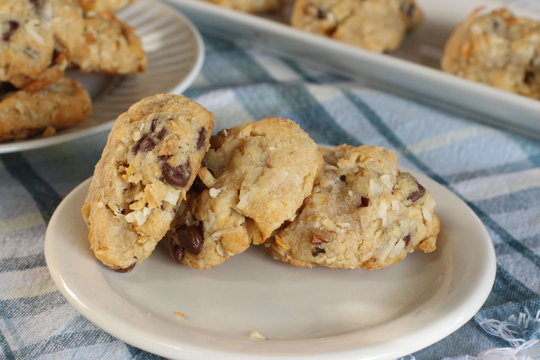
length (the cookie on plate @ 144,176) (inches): 2.4
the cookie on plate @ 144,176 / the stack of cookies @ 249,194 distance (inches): 1.4
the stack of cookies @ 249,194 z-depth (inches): 10.1
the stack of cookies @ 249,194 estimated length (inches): 4.7
